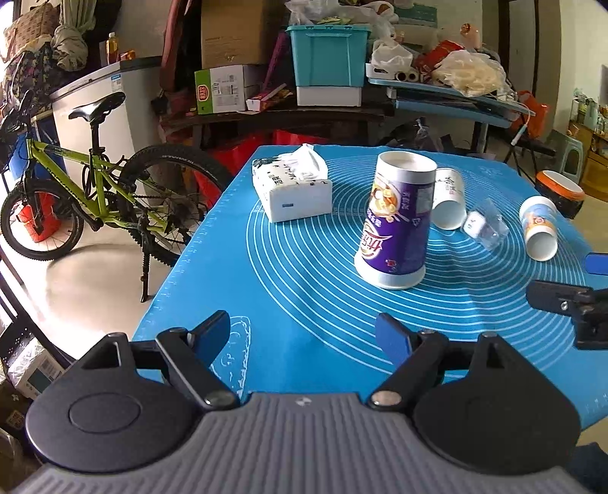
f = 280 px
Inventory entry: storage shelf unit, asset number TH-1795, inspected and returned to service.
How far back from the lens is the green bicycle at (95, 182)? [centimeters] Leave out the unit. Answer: 78.4
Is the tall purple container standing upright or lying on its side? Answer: Standing upright
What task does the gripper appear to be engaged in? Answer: Handling items on a table
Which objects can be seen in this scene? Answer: The scene includes a tall purple container, a tissue pack, several cups, a blue mat, a green bicycle, a teal bin and assorted boxes and bags.
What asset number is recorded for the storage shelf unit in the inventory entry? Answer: The recorded asset number is TH-1795.
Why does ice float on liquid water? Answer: Ice floats because water expands as it freezes, which makes ice less dense than liquid water.
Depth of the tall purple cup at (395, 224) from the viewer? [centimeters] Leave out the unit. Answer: 25.6
